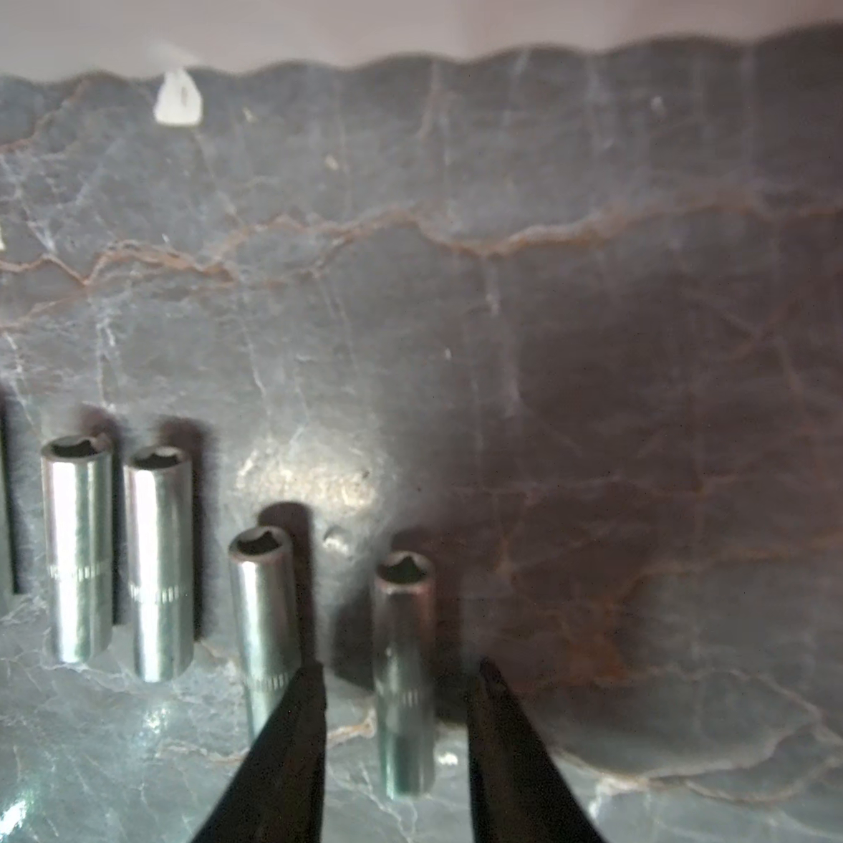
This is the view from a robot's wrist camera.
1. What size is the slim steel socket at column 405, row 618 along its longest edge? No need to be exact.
0.05 m.
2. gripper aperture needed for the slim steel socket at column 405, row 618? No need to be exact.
0.01 m.
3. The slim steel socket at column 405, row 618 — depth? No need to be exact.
0.09 m.
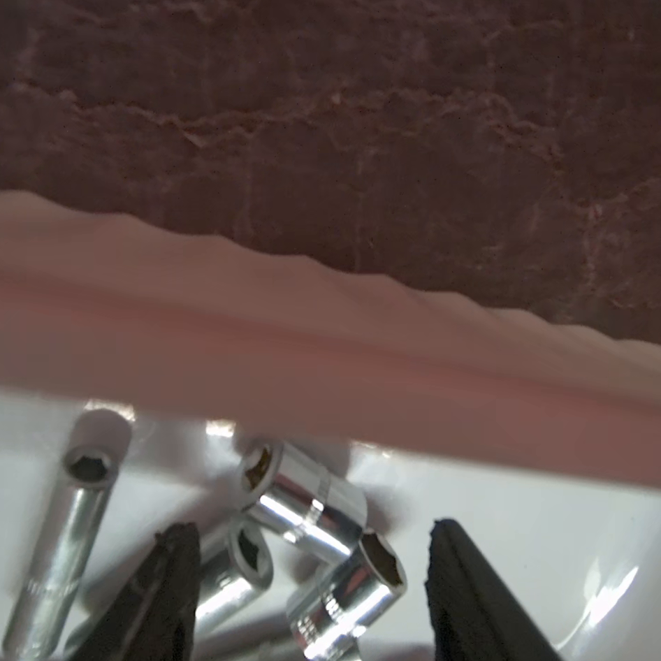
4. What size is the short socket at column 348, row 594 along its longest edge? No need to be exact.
0.03 m.
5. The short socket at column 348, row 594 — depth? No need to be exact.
0.11 m.
